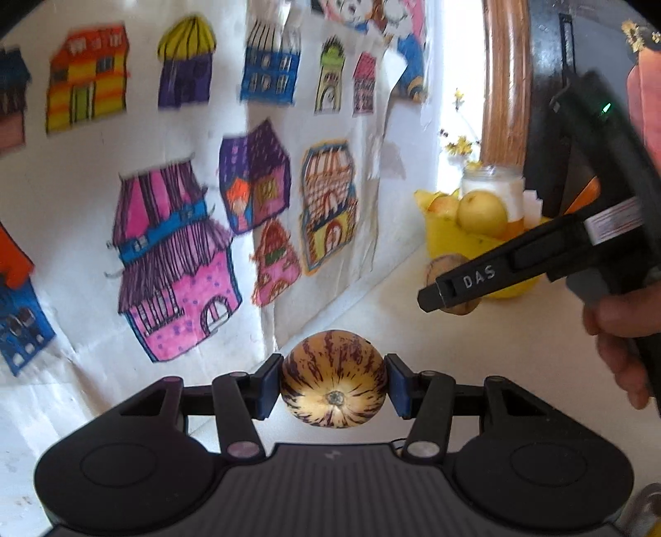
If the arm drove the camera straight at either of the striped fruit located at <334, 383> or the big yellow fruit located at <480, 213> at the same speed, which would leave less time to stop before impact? the striped fruit
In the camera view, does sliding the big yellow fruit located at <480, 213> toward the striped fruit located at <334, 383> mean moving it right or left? left
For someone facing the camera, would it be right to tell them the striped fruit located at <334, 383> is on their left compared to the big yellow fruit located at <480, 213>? no
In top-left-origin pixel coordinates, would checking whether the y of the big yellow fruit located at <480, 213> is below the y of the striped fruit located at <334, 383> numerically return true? yes
